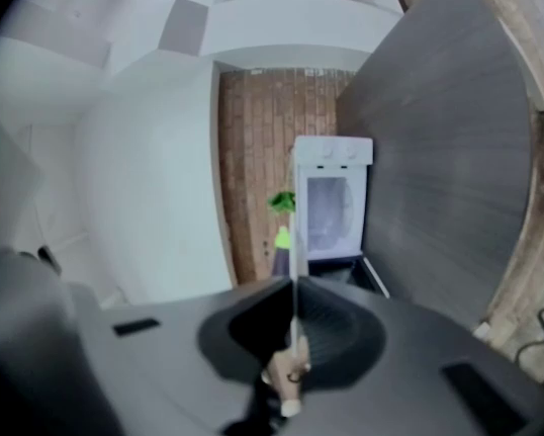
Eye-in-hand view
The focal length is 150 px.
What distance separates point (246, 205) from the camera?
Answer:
about 901 mm
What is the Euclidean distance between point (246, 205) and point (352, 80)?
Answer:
about 824 mm
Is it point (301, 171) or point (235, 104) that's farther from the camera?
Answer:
point (235, 104)
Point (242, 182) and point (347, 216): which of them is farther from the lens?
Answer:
point (242, 182)
